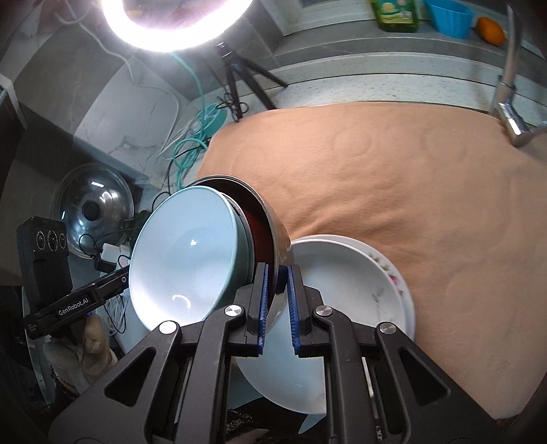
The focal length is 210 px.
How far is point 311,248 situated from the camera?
20.2 centimetres

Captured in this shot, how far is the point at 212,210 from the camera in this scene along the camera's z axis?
14.0 centimetres

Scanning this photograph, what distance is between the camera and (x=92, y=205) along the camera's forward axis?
46.2 cm

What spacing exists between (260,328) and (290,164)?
26.6cm

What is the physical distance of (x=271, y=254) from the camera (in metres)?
0.127

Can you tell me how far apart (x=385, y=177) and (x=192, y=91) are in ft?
1.999

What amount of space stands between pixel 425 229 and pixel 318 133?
0.677ft

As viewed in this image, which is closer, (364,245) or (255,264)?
(255,264)

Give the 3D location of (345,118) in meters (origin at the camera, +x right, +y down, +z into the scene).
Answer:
(0.109, -0.151, 0.288)

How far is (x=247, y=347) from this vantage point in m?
0.064

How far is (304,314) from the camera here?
0.076 metres

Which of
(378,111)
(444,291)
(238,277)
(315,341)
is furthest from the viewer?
(378,111)

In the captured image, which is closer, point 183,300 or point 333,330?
point 333,330

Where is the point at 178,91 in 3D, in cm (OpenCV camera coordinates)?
(-30.7, -40.4, 54.4)

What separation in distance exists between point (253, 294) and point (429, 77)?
18.72 inches

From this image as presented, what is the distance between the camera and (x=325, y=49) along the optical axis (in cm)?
32.3

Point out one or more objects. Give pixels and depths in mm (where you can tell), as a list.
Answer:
- pale blue bowl [184, 259]: 150 mm
- steel lid [92, 212]: 459 mm
- orange mat [410, 191]: 209 mm
- faucet [509, 113]

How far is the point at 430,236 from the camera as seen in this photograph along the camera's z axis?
183 millimetres
